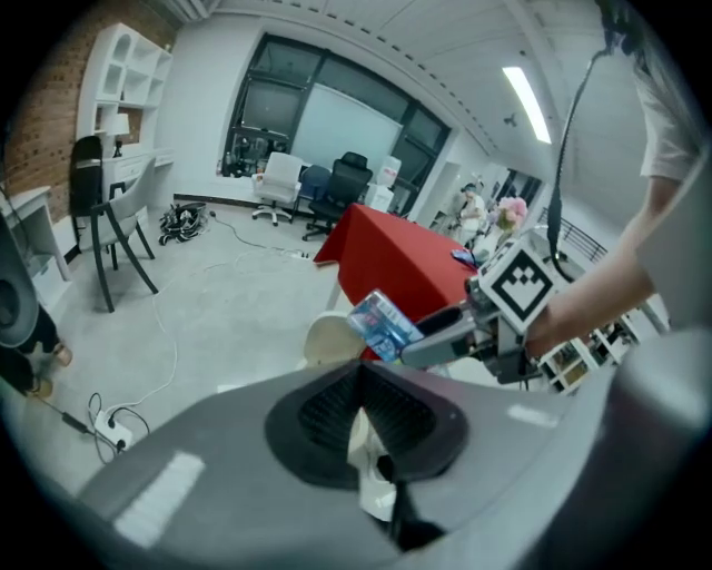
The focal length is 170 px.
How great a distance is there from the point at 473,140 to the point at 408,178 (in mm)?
1782

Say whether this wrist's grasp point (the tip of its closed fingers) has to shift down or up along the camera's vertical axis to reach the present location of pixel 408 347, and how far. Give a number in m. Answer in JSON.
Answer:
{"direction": "down", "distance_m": 0.028}

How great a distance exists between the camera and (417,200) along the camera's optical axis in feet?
11.10

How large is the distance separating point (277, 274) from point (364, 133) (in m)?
2.70

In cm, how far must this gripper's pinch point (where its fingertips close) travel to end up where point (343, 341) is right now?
33.2

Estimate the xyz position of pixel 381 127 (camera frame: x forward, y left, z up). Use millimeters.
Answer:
(2298, -385, 2594)

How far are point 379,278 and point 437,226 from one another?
328.2 cm

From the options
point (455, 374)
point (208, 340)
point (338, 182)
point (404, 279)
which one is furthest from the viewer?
point (338, 182)

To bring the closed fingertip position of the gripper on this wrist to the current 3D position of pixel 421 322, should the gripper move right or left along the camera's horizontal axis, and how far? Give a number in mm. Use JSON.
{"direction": "right", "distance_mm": 86}

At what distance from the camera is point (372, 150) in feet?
8.29

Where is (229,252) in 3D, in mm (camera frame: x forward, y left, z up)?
(1269, 1141, 233)

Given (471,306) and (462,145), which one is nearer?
(471,306)

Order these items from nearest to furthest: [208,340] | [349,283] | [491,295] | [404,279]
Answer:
1. [491,295]
2. [404,279]
3. [349,283]
4. [208,340]

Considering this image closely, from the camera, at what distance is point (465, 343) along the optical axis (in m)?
0.16

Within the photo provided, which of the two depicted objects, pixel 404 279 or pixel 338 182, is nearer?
pixel 404 279

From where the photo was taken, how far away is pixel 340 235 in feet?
2.41

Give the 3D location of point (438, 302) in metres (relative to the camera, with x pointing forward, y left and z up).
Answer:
(0.280, -0.142, -0.042)

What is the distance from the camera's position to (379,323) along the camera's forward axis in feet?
0.68

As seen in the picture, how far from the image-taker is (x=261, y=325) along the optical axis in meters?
0.91

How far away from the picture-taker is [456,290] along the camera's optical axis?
0.32m

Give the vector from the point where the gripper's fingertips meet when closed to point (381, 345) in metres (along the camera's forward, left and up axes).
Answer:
(0.098, -0.021, -0.034)

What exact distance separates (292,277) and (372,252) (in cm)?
102.9

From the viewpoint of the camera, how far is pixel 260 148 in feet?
6.47

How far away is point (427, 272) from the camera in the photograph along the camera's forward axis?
13.14 inches

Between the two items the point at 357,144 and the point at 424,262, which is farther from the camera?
the point at 357,144

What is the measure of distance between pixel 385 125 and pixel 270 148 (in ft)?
6.37

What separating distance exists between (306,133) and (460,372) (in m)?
3.49
